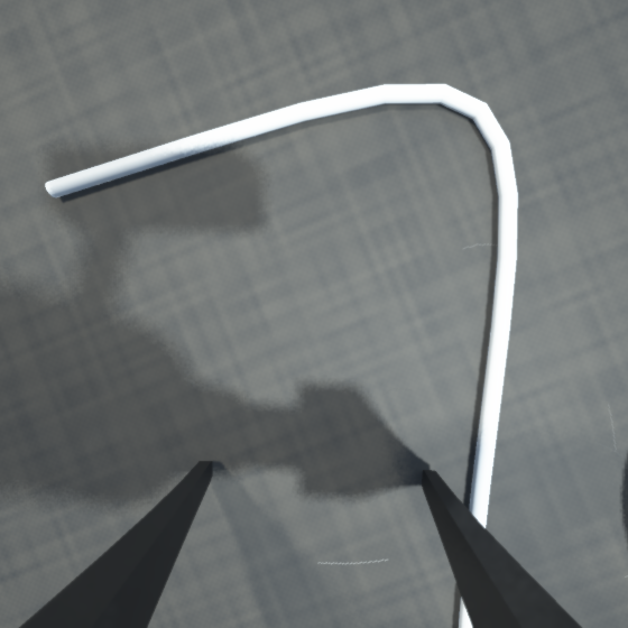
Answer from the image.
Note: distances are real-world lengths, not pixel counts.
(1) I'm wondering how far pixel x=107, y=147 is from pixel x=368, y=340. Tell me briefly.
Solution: Close to 12.1 cm.
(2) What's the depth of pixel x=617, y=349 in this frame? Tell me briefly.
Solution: 13.1 cm or so.
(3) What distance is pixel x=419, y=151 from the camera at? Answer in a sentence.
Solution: It's roughly 13.3 cm from the lens.
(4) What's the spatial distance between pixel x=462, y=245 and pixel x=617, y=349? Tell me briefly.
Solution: 6.6 cm or so.
